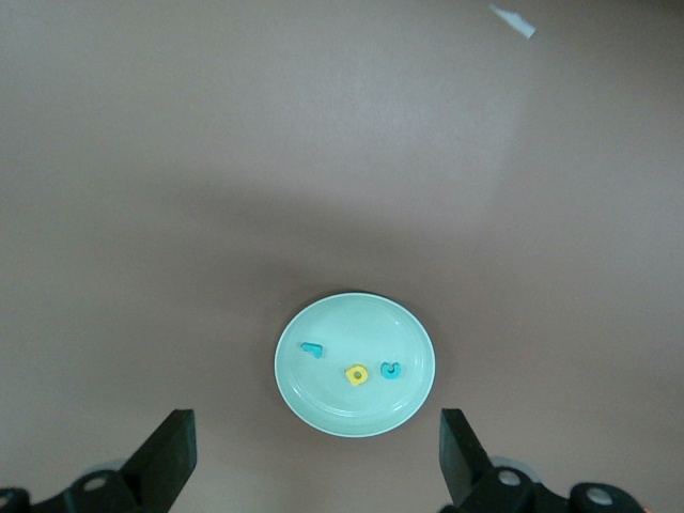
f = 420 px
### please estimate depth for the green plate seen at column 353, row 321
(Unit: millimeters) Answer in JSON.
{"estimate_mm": 517}

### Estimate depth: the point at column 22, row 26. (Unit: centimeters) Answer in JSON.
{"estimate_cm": 43.9}

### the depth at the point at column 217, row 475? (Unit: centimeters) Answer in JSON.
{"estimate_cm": 58.4}

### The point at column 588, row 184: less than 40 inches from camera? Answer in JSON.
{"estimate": true}

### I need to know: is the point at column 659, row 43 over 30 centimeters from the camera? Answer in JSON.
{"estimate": true}

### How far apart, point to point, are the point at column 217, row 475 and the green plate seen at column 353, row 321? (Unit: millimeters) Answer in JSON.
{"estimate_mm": 306}

